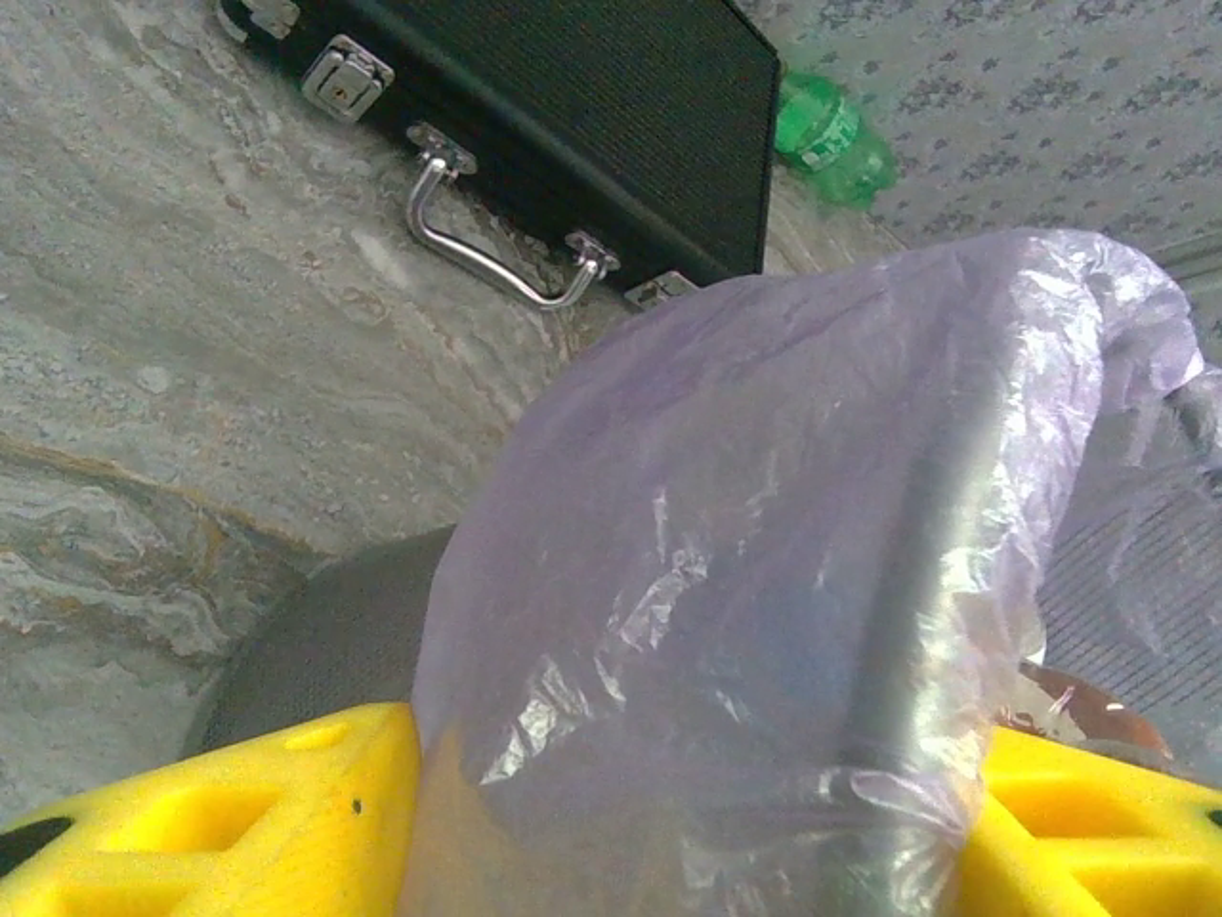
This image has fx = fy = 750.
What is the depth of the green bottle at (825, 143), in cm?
54.6
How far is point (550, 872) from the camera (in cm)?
6.9
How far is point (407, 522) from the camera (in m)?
0.34
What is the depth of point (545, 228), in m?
0.40
